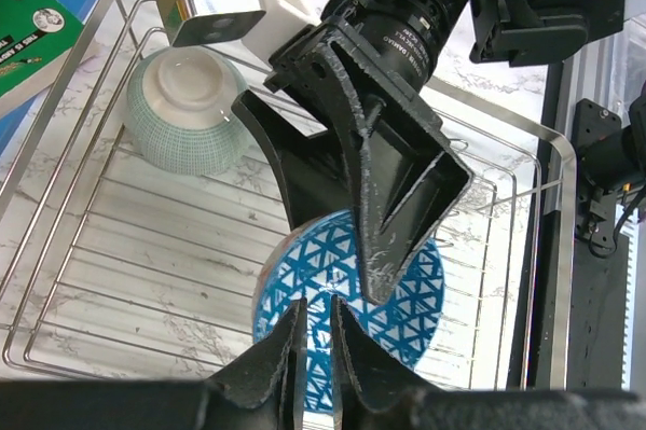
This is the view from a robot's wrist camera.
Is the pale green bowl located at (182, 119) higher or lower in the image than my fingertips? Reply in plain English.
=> In the image, the pale green bowl located at (182, 119) appears higher than the fingertips.
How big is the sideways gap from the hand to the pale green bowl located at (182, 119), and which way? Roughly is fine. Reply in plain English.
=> Should be 10 cm to the left.
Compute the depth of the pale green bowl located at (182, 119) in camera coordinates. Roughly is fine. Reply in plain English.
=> The pale green bowl located at (182, 119) sits about 32 cm away.
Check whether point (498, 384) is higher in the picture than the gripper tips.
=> No.
